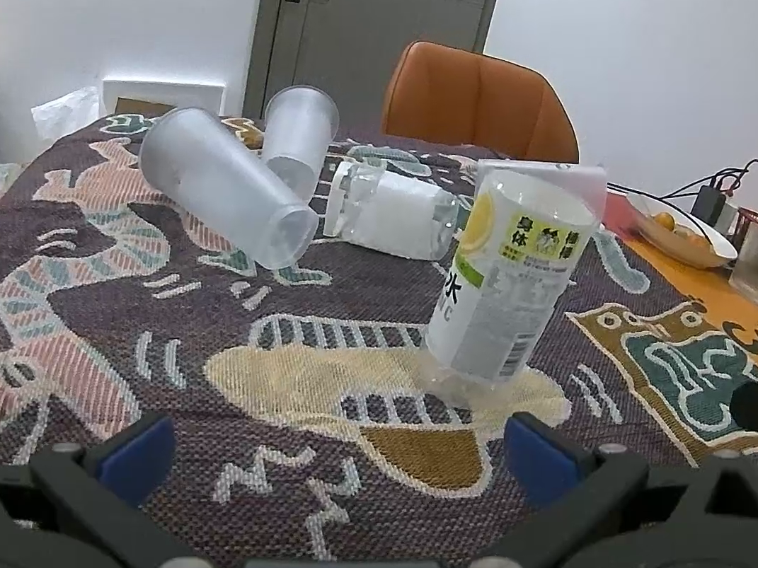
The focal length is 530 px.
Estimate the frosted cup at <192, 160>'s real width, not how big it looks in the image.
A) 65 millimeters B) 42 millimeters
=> A
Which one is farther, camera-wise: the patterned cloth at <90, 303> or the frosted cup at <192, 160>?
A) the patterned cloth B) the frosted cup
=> B
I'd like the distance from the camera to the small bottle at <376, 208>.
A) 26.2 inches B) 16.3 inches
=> B
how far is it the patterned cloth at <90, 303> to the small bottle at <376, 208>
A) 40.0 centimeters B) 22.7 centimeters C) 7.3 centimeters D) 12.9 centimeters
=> B
